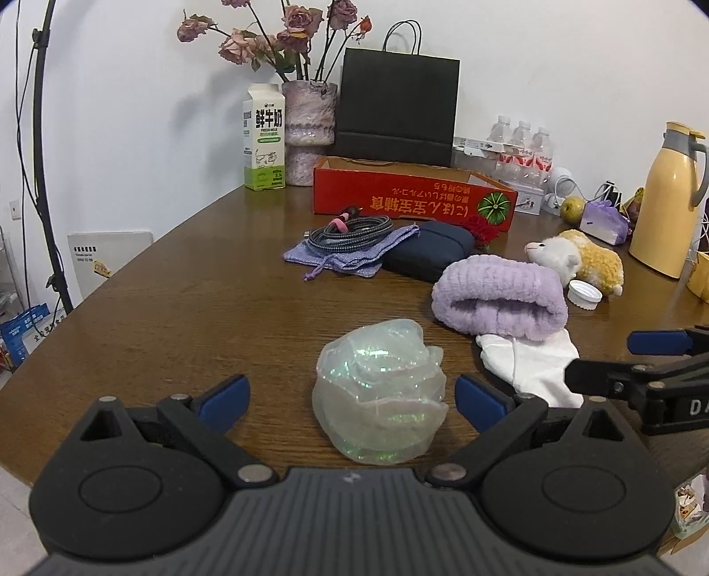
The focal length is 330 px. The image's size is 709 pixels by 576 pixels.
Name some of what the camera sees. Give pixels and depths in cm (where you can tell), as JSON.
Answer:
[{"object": "yellow thermos", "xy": [667, 200]}, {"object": "crumpled iridescent translucent wrap", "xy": [379, 392], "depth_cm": 11.9}, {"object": "black paper bag", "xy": [397, 111], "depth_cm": 62.3}, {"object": "milk carton", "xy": [264, 138], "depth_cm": 60.5}, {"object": "brown table", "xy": [177, 319], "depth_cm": 22.9}]

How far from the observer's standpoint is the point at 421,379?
126 millimetres

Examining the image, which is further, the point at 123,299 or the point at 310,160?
the point at 310,160

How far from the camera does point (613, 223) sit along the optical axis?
54.2 centimetres

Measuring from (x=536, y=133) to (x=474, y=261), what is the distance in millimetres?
743

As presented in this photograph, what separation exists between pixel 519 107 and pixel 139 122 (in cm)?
105.0

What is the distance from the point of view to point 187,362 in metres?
0.189

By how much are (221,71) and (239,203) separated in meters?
0.449

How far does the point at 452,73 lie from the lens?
564mm

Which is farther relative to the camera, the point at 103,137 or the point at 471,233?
the point at 103,137

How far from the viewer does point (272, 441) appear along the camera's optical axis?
5.78 inches

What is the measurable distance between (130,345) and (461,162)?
2.336 ft

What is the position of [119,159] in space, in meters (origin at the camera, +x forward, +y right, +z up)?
(0.751, -0.704, 0.412)

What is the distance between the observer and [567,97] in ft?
2.144

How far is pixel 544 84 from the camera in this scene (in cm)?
64.7

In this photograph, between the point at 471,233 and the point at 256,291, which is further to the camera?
the point at 471,233

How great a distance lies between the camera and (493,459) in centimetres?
6.3

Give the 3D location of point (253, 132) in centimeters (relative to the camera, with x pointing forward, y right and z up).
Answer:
(58.7, -20.1, 32.9)
